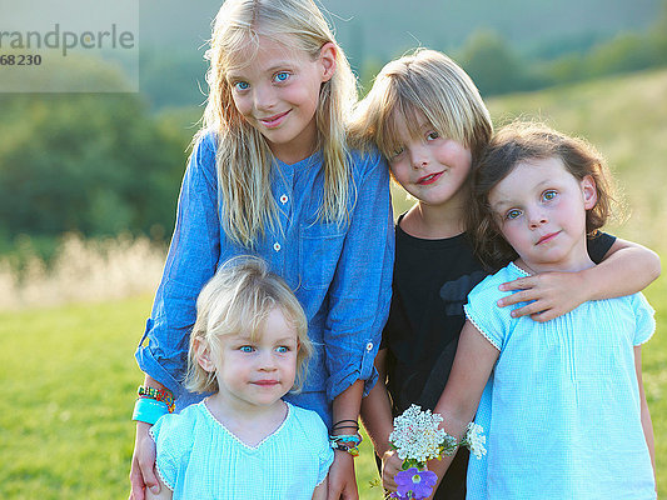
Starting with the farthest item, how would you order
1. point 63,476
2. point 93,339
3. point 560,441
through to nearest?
1. point 93,339
2. point 63,476
3. point 560,441

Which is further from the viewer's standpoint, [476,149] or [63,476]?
[63,476]

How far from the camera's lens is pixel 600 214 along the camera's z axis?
247 cm

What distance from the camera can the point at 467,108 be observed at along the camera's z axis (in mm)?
2511

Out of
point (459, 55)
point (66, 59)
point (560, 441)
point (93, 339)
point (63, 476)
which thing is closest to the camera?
point (560, 441)

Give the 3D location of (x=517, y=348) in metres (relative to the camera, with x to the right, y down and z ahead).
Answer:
(0.55, 0.29, 2.29)

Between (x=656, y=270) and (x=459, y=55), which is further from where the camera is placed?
(x=459, y=55)

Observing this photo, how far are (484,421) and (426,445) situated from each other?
392mm

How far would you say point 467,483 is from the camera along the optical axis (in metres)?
2.41

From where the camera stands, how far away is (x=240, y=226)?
2401 mm

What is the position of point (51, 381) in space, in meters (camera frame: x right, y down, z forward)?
(-2.55, 1.20, 6.90)

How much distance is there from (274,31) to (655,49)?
101ft

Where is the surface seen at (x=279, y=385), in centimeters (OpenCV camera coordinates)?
(-16, 40, 223)

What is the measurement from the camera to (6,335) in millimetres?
8983

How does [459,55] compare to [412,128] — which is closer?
[412,128]

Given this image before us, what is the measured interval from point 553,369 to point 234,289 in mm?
962

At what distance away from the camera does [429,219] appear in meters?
2.62

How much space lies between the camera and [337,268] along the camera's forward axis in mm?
2469

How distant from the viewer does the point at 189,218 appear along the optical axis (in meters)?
2.42

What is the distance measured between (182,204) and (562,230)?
1193 millimetres

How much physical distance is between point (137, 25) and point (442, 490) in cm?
956

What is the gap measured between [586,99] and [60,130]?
23.9 metres

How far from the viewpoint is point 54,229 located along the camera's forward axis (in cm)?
3515
